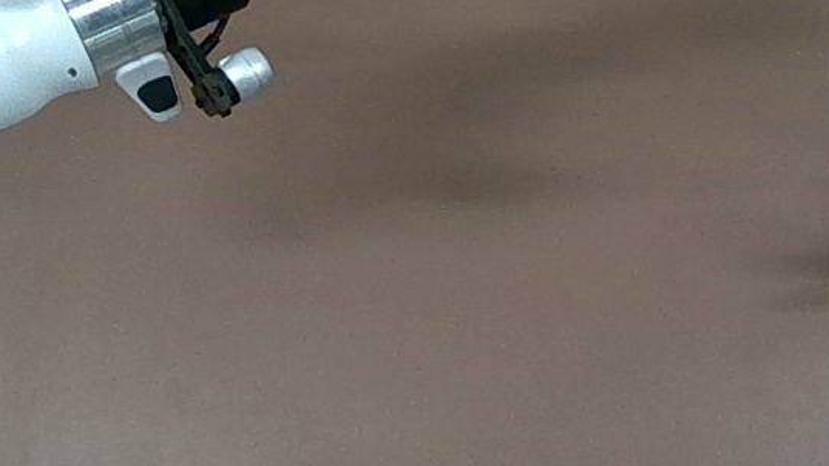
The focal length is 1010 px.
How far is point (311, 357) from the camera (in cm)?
105.3
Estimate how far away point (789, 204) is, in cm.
110.0
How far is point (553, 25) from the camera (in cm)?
118.3
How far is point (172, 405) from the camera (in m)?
1.04
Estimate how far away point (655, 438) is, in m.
1.02
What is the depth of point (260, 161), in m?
1.14
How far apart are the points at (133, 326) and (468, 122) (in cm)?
42.3
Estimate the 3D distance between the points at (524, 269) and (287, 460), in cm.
31.1
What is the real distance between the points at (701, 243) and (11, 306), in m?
0.74
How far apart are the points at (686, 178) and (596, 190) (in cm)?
10.0
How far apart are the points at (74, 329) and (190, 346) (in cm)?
12.7
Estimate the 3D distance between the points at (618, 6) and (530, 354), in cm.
41.7
